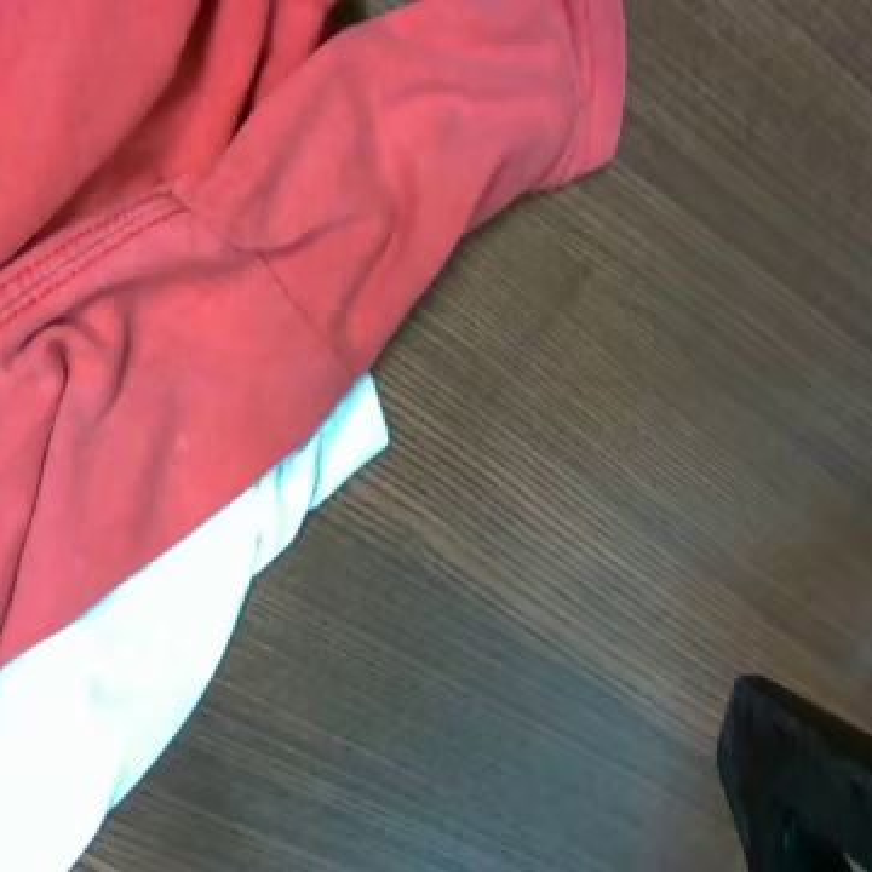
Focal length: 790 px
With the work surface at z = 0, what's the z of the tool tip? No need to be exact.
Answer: 5 inches
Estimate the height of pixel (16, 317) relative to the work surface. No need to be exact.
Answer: 1 inch
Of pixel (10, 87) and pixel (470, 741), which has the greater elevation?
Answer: pixel (10, 87)
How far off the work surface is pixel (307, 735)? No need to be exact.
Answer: 0 inches
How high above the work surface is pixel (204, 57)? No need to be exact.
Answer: 1 inch
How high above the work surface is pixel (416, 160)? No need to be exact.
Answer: 1 inch
